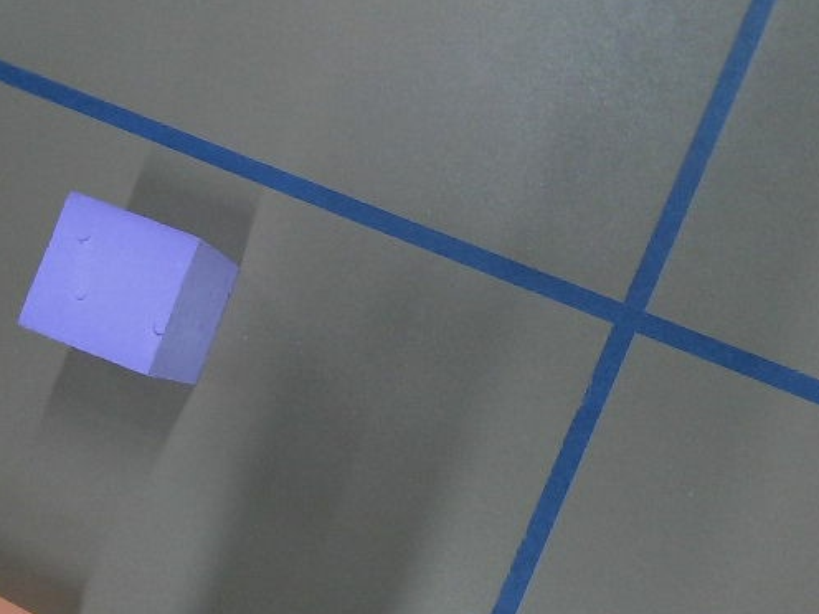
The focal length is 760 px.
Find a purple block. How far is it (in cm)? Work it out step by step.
Location: (129, 288)
Endpoints: (43, 258), (218, 323)
Size in pixels = √((218 − 43)² + (323 − 258)²) = 187 px
True size ≈ 8.0 cm
Depth = focal length × true size / size in pixels = 760 × 8.0 / 187 = 32.5 cm
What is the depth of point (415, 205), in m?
0.357
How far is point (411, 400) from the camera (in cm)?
35.0
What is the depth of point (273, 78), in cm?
36.9
